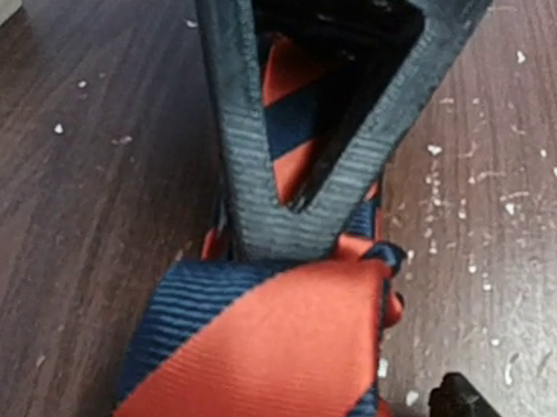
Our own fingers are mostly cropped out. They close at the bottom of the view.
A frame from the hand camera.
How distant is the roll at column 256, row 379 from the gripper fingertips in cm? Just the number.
3.4
